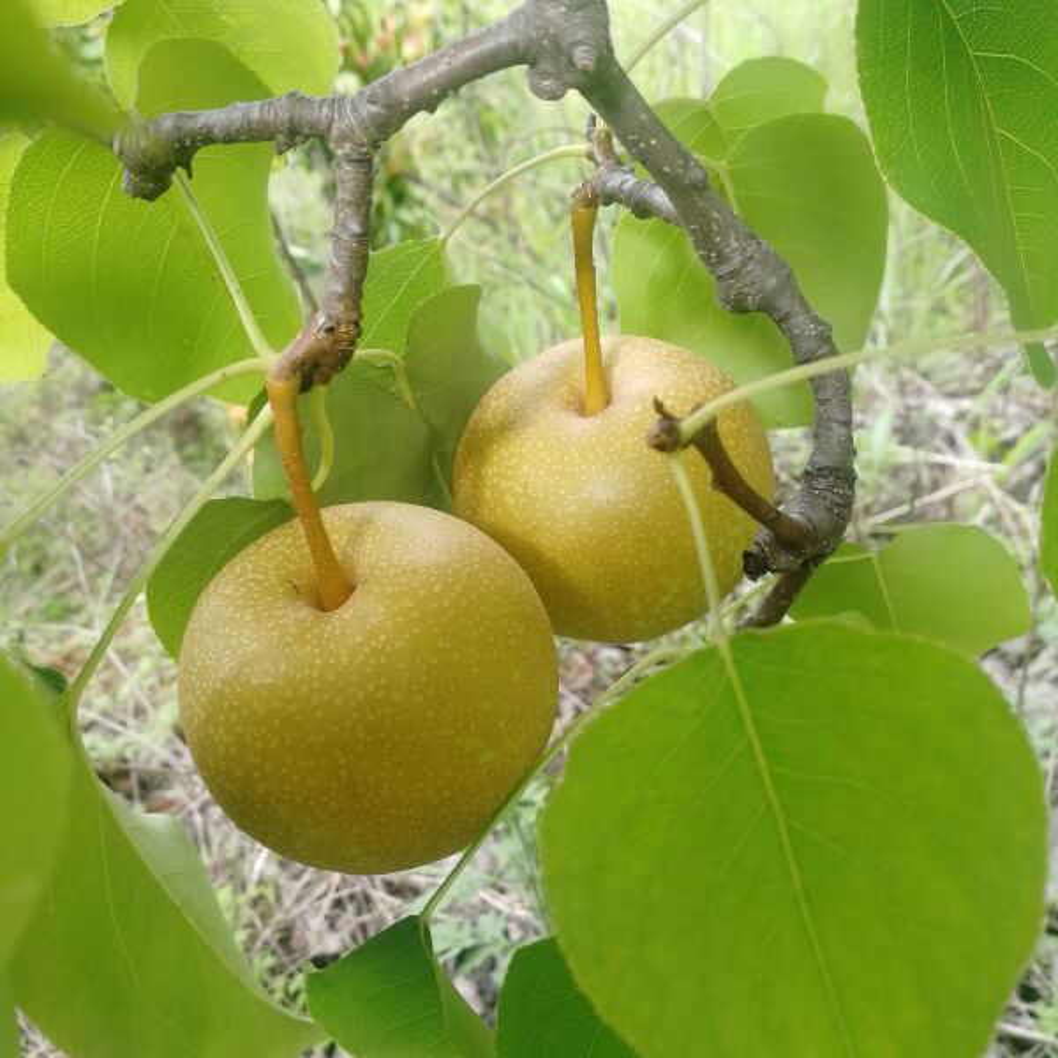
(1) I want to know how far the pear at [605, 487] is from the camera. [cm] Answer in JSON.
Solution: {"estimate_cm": 37.8}
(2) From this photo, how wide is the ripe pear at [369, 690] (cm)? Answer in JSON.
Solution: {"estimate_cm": 7.5}
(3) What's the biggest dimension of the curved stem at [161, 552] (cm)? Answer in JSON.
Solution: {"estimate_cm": 7.7}
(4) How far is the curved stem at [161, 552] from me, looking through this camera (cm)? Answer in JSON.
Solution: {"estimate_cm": 37.1}
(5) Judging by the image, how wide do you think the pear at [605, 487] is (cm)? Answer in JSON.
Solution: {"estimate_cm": 6.8}
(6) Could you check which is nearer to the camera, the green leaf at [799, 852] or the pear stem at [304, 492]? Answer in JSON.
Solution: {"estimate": "green leaf"}
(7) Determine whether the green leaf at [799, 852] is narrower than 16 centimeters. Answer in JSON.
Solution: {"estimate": true}
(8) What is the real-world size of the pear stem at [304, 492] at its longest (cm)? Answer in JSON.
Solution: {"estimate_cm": 4.8}
